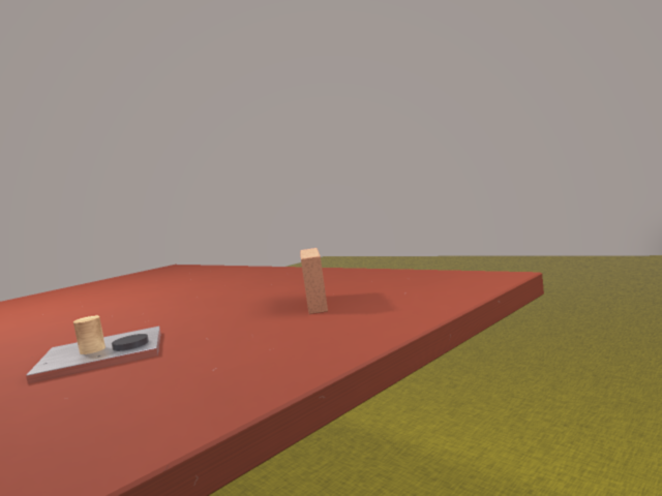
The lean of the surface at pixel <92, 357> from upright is 85 deg.
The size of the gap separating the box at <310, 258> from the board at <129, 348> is 6 in.
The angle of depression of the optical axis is 6 deg.
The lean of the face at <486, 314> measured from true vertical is 0 deg.
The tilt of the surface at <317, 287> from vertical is 0 deg.
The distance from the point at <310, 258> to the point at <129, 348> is 8 in.
